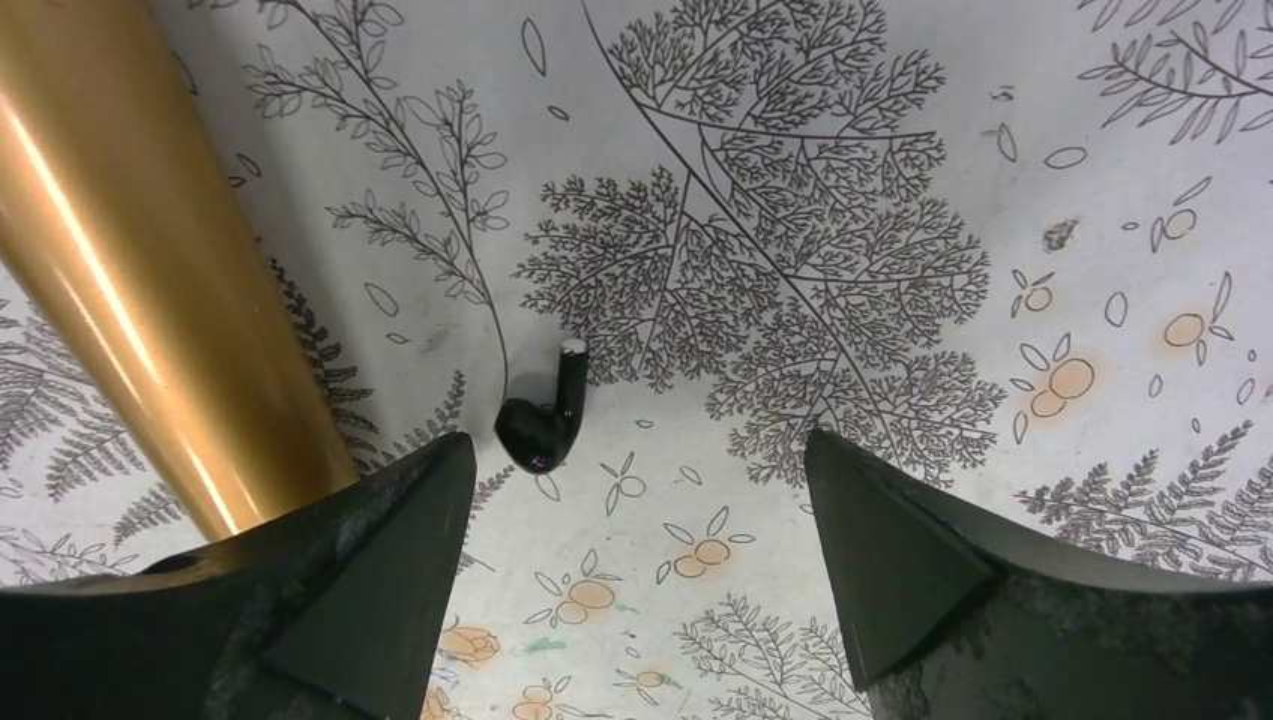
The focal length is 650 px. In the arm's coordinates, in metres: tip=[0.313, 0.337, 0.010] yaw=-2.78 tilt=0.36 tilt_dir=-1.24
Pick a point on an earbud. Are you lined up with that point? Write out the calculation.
Earbud: at (536, 431)
Going straight down, the gripper lands at: (639, 434)
Error right in the picture: about -0.023 m
Error up in the picture: about 0.005 m
Picture right, in the arm's axes = (cos(yaw), sin(yaw)) = (cos(-2.78), sin(-2.78)) = (-0.935, -0.354)
Picture up, in the arm's axes = (-sin(yaw), cos(yaw)) = (0.354, -0.935)
Move = error right * picture right + error up * picture up = -0.023 * (-0.935, -0.354) + 0.005 * (0.354, -0.935) = (0.023, 0.003) m
New position = tip + move = (0.313, 0.337) + (0.023, 0.003) = (0.336, 0.340) m
Length of the move = sqrt(0.023^2 + 0.003^2) = 0.023 m
Lined up (within 0.02 m)? 0.023 >= 0.02, so no
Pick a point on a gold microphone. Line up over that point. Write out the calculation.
Gold microphone: at (129, 254)
Going straight down, the gripper lands at: (639, 434)
Error right in the picture: about -0.078 m
Error up in the picture: about 0.056 m
Picture right, in the arm's axes = (cos(yaw), sin(yaw)) = (cos(-2.78), sin(-2.78)) = (-0.935, -0.354)
Picture up, in the arm's axes = (-sin(yaw), cos(yaw)) = (0.354, -0.935)
Move = error right * picture right + error up * picture up = -0.078 * (-0.935, -0.354) + 0.056 * (0.354, -0.935) = (0.093, -0.025) m
New position = tip + move = (0.313, 0.337) + (0.093, -0.025) = (0.406, 0.312) m
Length of the move = sqrt(0.093^2 + (-0.025)^2) = 0.096 m
Lined up before moving (within 0.02 m)? 0.096 >= 0.02, so no
